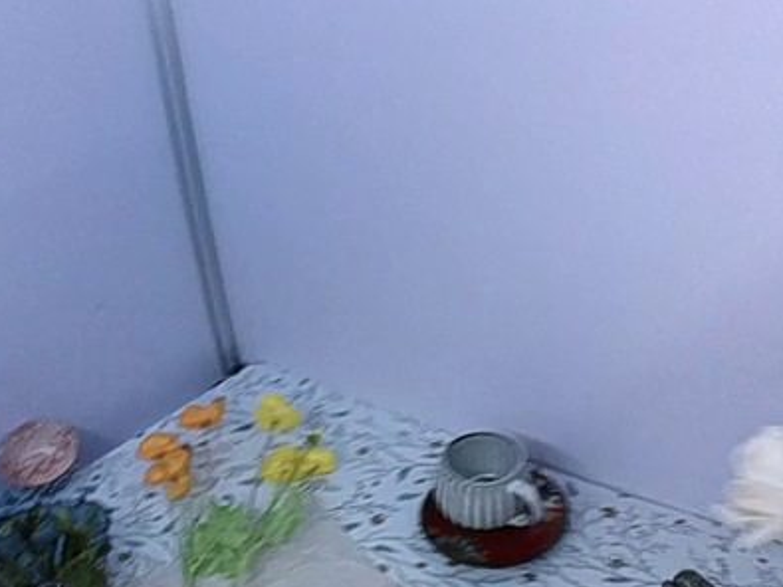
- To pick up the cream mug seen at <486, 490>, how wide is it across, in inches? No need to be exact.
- Close to 4in.
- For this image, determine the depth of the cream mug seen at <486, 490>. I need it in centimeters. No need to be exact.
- The camera is 63cm from the cream mug seen at <486, 490>.
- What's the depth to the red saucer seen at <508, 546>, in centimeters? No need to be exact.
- Roughly 63cm from the viewpoint.
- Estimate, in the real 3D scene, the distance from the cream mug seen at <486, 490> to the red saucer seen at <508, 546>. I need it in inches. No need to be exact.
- Roughly 3in.
